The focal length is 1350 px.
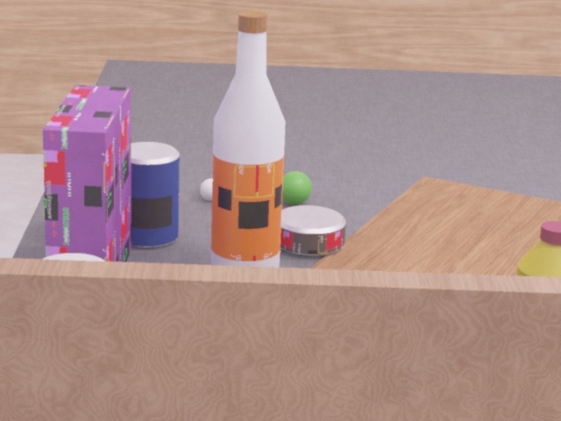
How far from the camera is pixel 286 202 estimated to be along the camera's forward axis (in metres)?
1.739

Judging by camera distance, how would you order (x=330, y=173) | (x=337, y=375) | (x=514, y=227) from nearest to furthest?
(x=337, y=375), (x=514, y=227), (x=330, y=173)

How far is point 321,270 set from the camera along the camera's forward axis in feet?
2.216

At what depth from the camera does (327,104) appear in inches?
85.36

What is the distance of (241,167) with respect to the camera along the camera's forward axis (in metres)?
1.410

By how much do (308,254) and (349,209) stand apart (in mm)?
182

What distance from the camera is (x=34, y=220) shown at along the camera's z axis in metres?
1.644

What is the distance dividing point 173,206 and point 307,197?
219mm

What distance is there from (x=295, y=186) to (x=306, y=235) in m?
0.166

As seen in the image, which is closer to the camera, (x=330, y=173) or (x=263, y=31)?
(x=263, y=31)

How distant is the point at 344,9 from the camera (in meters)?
4.366

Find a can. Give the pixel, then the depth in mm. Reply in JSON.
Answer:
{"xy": [154, 195], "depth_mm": 1547}

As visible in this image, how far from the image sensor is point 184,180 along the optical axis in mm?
1803

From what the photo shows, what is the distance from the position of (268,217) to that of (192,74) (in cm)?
91.8

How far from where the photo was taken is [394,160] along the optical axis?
1.917m

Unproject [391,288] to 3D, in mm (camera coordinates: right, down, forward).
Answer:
(54, 38, 659)

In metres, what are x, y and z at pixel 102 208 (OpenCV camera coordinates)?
(-0.180, -0.002, 1.369)

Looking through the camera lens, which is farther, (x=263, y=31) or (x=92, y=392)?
(x=263, y=31)
